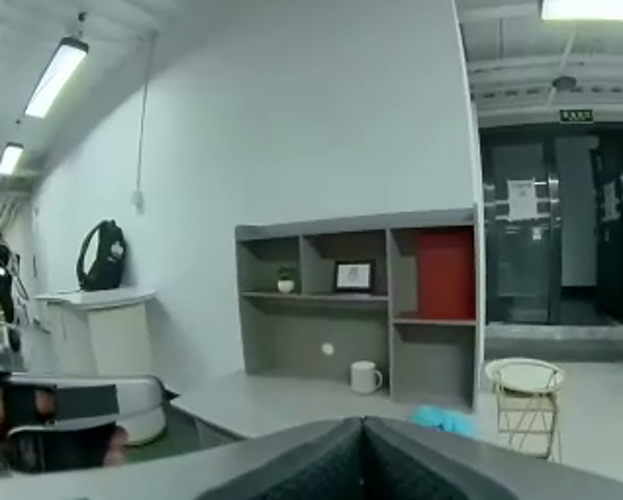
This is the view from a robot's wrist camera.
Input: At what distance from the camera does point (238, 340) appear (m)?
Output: 1.383 m
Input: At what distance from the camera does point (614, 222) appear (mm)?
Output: 2372 mm
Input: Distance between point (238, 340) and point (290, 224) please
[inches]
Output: 24.8 in
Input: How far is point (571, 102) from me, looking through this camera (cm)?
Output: 211.1 cm
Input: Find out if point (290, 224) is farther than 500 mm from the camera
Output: yes
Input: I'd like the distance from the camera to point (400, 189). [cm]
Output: 96.1 cm
